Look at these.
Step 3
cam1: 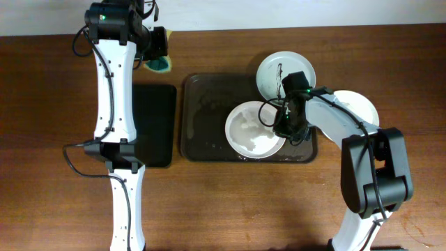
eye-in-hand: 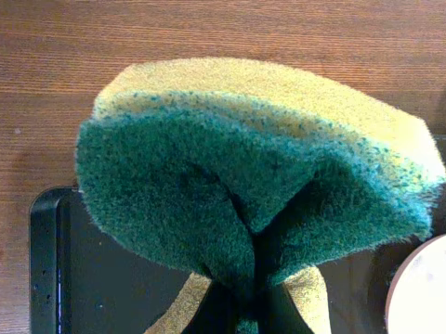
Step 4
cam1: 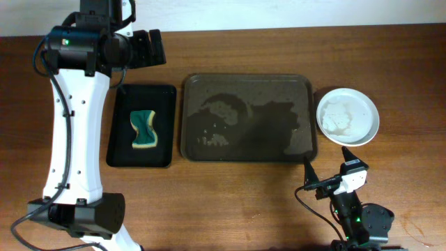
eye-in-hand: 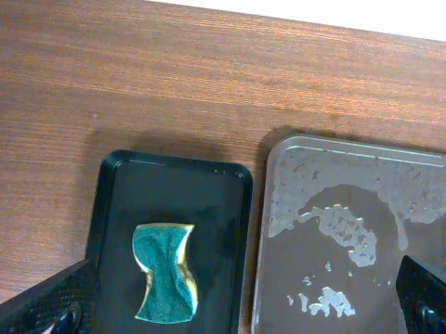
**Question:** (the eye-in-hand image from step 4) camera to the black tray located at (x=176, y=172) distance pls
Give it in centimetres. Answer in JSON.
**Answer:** {"estimate_cm": 41.6}

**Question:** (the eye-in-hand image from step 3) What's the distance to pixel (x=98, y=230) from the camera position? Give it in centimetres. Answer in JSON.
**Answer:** {"estimate_cm": 31.4}

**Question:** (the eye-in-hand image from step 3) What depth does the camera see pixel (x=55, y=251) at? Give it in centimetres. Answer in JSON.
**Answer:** {"estimate_cm": 30.7}

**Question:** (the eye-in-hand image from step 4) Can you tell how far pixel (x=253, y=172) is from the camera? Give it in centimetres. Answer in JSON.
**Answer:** {"estimate_cm": 42.4}

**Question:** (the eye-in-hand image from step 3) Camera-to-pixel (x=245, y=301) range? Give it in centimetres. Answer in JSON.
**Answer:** {"estimate_cm": 6.9}

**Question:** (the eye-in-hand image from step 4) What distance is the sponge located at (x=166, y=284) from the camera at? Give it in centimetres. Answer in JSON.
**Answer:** {"estimate_cm": 36.7}

